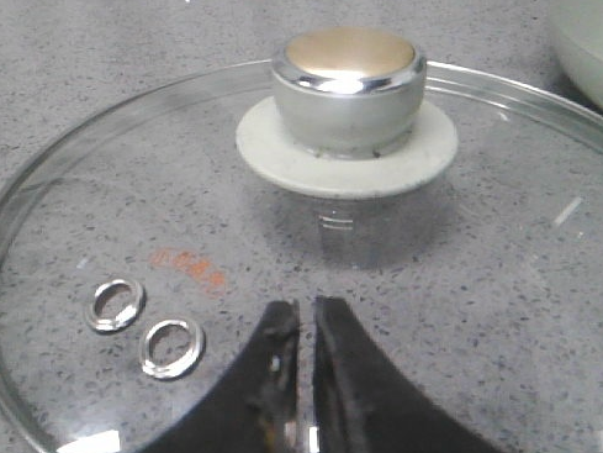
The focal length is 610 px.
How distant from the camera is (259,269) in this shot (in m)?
0.196

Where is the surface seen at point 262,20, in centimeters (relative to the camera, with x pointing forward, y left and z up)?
(38.8, 2.5, 13.3)

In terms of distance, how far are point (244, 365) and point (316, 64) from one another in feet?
0.366

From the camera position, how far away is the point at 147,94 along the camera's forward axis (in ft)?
0.987

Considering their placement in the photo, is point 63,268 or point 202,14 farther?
point 202,14

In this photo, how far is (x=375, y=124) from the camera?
0.578 ft

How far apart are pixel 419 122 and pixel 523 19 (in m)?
0.222

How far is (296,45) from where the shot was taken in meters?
0.190

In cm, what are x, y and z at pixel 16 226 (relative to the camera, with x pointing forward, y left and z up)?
(21.7, 10.1, 0.0)

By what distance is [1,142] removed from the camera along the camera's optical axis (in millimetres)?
265

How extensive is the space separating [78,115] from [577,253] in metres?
0.221

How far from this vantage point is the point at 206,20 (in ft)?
1.278

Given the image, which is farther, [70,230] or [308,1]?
[308,1]

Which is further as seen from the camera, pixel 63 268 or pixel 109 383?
pixel 63 268

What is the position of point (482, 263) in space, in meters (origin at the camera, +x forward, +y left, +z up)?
(0.196, -0.058, -0.012)

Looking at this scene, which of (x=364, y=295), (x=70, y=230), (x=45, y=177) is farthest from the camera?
(x=45, y=177)

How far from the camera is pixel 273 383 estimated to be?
3.37 inches

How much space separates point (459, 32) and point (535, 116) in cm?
11.2

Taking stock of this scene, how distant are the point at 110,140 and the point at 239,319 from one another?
0.126 meters

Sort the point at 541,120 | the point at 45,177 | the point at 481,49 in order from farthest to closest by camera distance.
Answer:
the point at 481,49 → the point at 541,120 → the point at 45,177

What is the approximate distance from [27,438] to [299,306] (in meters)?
0.076

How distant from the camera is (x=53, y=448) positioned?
0.148 m

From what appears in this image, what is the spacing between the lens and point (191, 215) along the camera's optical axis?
22.0 cm
